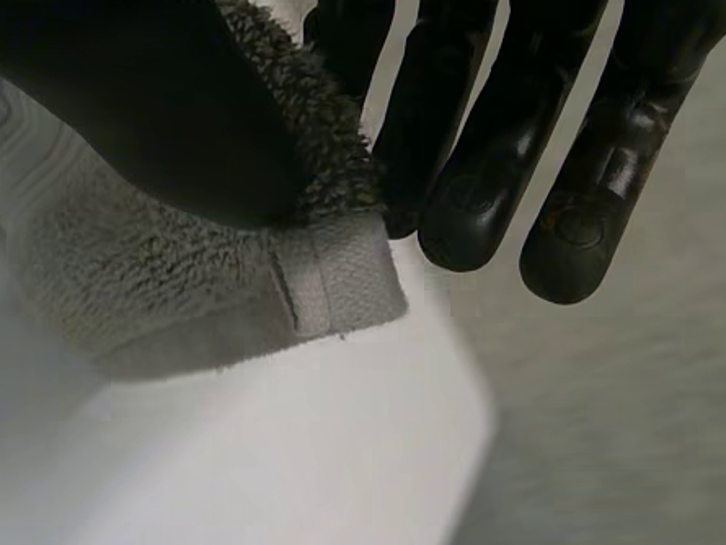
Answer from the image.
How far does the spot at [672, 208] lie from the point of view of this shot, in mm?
About 649mm.
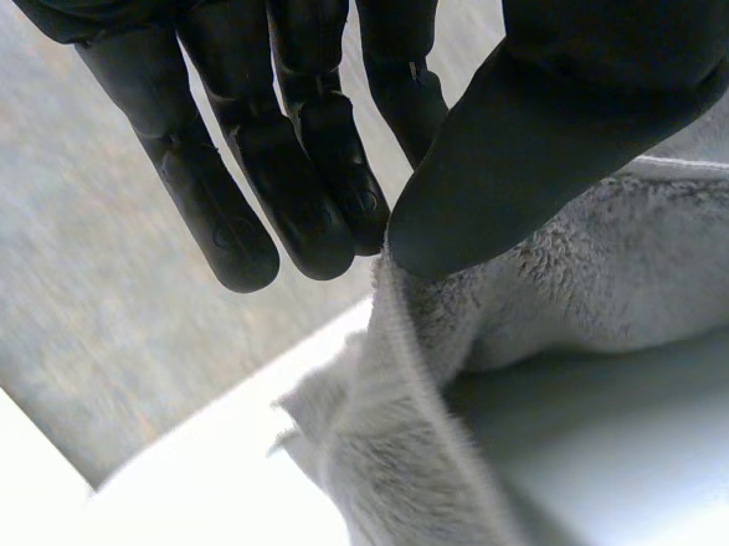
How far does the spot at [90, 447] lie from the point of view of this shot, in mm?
About 602mm.
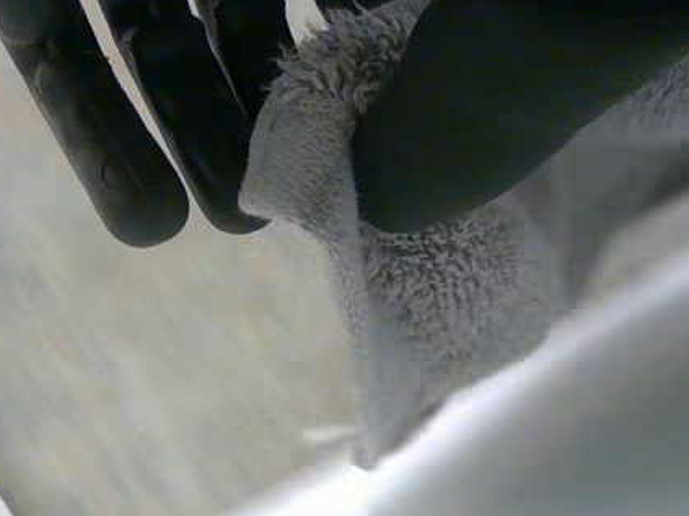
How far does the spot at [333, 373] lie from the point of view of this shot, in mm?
About 590mm.
